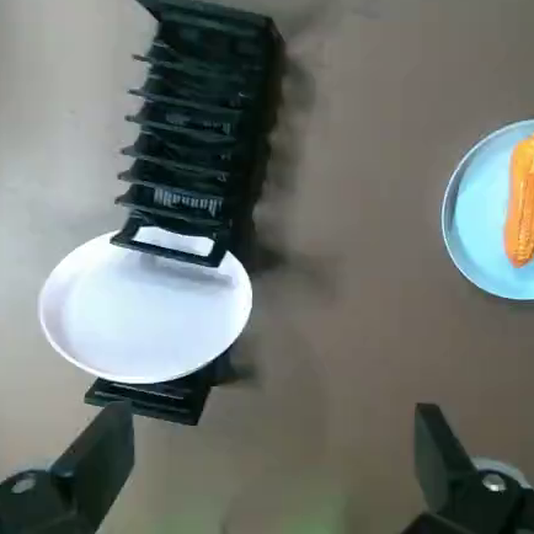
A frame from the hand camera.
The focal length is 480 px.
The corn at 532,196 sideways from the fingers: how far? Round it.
right 23 cm
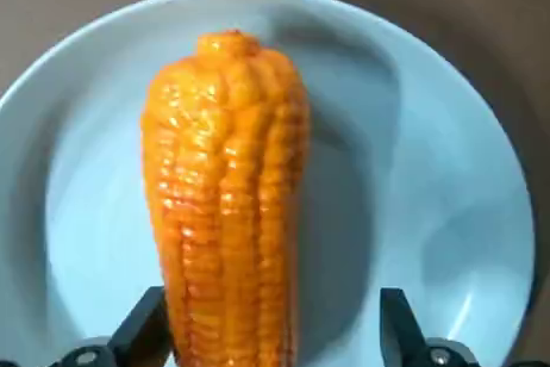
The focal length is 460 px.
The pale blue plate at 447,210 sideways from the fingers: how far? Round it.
right 6 cm
